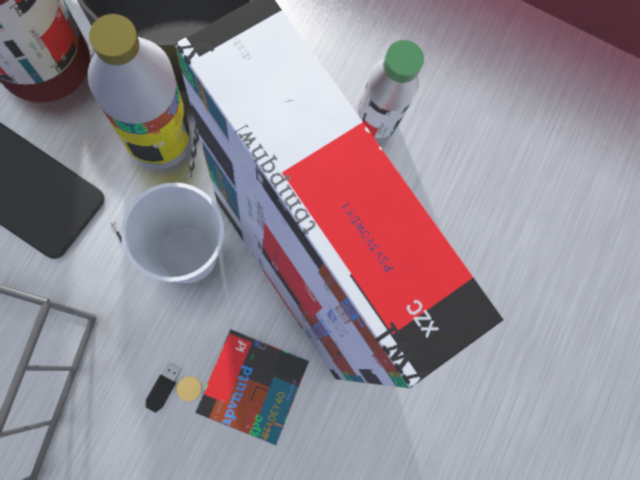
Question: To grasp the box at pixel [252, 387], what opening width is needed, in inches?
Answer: 2.6in

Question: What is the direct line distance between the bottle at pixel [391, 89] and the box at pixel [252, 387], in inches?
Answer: 10.3in

